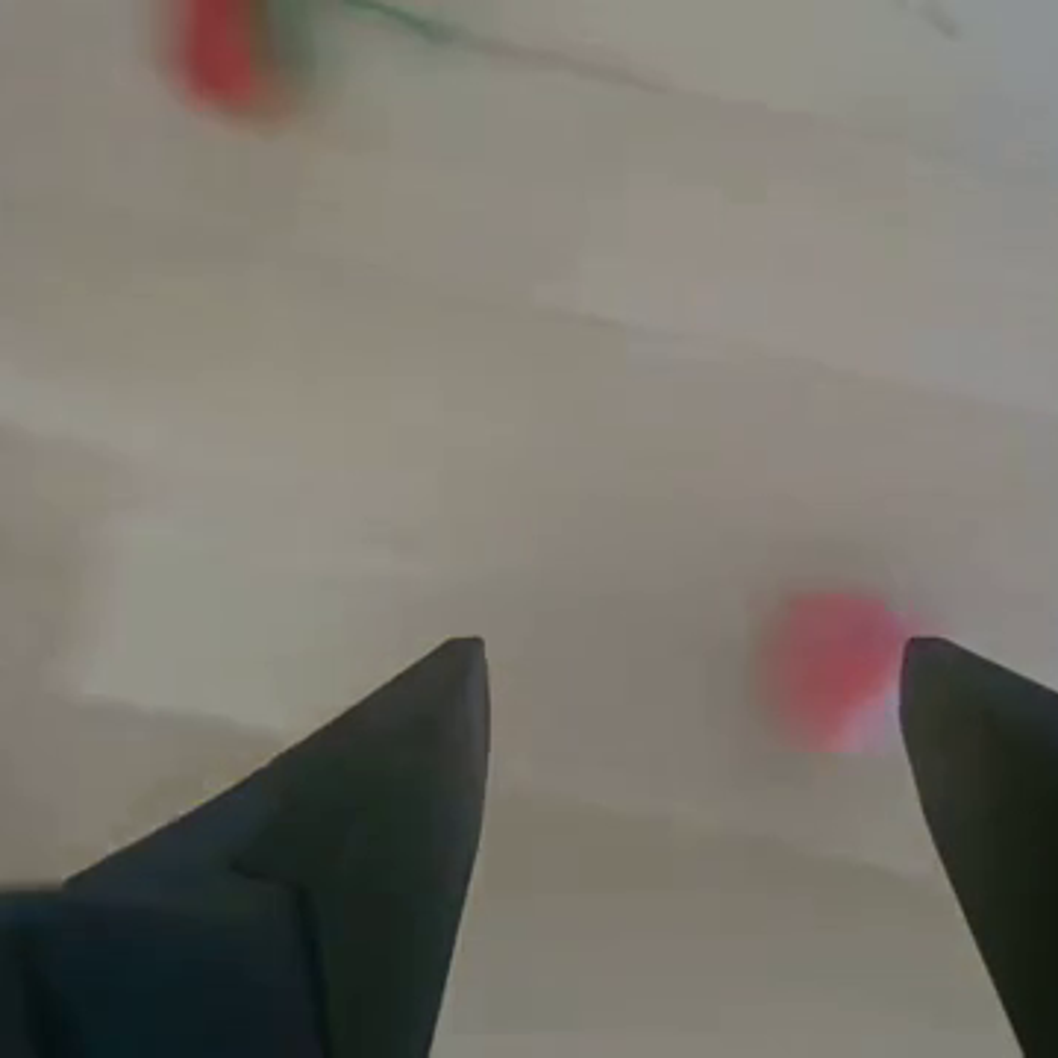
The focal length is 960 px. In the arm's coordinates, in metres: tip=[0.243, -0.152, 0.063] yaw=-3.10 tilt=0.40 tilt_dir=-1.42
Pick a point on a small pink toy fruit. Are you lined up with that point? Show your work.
Small pink toy fruit: at (830, 662)
Going straight down, the gripper lands at: (698, 638)
Gap right in the picture ≈ 0.027 m
Gap up in the picture ≈ -0.004 m
Picture right, in the arm's axes = (cos(yaw), sin(yaw)) = (cos(-3.10), sin(-3.10)) = (-0.999, -0.042)
Picture up, in the arm's axes = (-sin(yaw), cos(yaw)) = (0.042, -0.999)
Move = gap right · picture right + gap up · picture up = 0.027 · (-0.999, -0.042) + (-0.004) · (0.042, -0.999) = (-0.027, 0.003) m
New position = tip + move = (0.243, -0.152) + (-0.027, 0.003) = (0.216, -0.149) m
Distance to move = √((-0.027)² + 0.003²) = 0.027 m
Lined up (within 0.02 m)? 0.027 ≥ 0.02, so no
